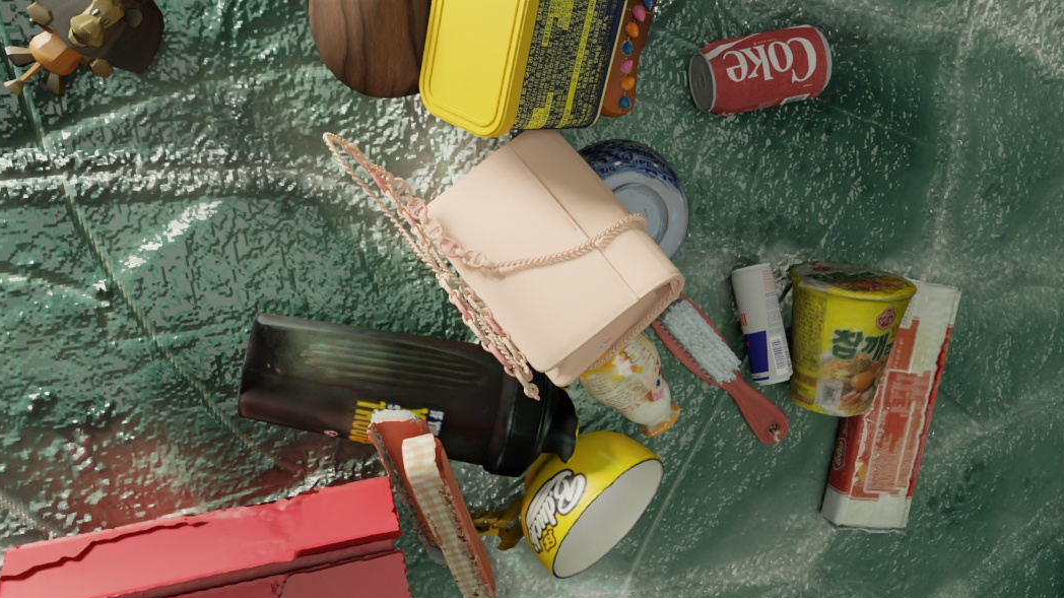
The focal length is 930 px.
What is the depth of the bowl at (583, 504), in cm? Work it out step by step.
Endpoints: (538, 559), (649, 448)
Physical size ~ 11.9 cm
Apparent size = sqrt((649 - 538)**2 + (559 - 448)**2) = 157 px
Distance = focal length * physical size / apparent size = 930 * 11.9 / 157 = 70.5 cm
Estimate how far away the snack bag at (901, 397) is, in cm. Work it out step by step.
Endpoints: (919, 280), (859, 529)
Physical size ~ 22.3 cm
Apparent size = sqrt((919 - 859)**2 + (529 - 280)**2) = 256 px
Distance = focal length * physical size / apparent size = 930 * 22.3 / 256 = 81.0 cm
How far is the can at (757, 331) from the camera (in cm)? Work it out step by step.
Endpoints: (749, 265), (774, 383)
Physical size ~ 9.6 cm
Apparent size = sqrt((774 - 749)**2 + (383 - 265)**2) = 121 px
Distance = focal length * physical size / apparent size = 930 * 9.6 / 121 = 73.8 cm
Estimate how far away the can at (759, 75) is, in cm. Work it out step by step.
Endpoints: (688, 82), (831, 55)
Physical size ~ 10.9 cm
Apparent size = sqrt((831 - 688)**2 + (82 - 55)**2) = 146 px
Distance = focal length * physical size / apparent size = 930 * 10.9 / 146 = 69.4 cm
